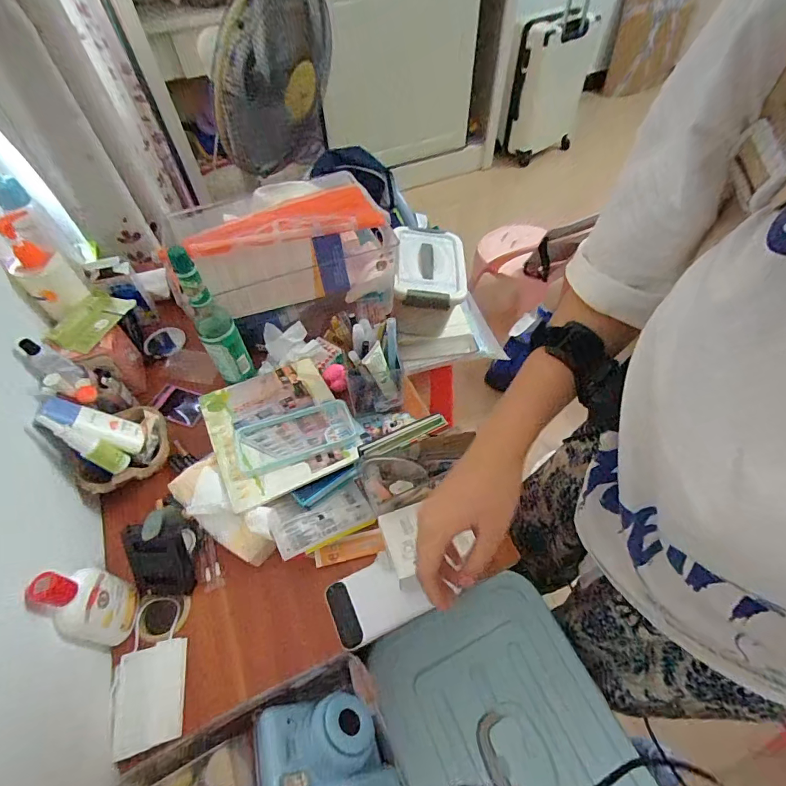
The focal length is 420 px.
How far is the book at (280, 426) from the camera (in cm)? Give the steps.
Endpoints: (221, 480), (360, 426)
Actual span ≈ 19.4 cm
Span in the image = √((360 - 221)² + (480 - 426)²) = 149 px
Distance from the camera = focal length · actual span / span in the image = 420 · 19.4 / 149 = 54.7 cm
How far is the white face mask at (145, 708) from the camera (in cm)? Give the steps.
Endpoints: (185, 637), (114, 762)
Actual span ≈ 14.0 cm
Span in the image = √((185 - 114)² + (762 - 637)²) = 144 px
Distance from the camera = focal length · actual span / span in the image = 420 · 14.0 / 144 = 40.8 cm
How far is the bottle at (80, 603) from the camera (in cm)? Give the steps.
Endpoints: (25, 605), (137, 605)
Actual span ≈ 10.9 cm
Span in the image = 137 - 25 = 112 px
Distance from the camera = focal length · actual span / span in the image = 420 · 10.9 / 112 = 40.9 cm
